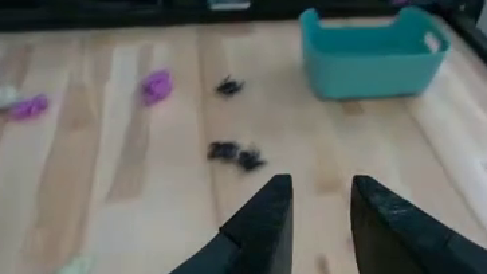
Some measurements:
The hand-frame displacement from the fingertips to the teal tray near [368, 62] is 6.6cm right, 3.8cm down and 33.4cm forward.
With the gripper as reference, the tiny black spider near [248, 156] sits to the left.
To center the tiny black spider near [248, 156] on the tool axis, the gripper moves 4.8cm left and 10.8cm down.
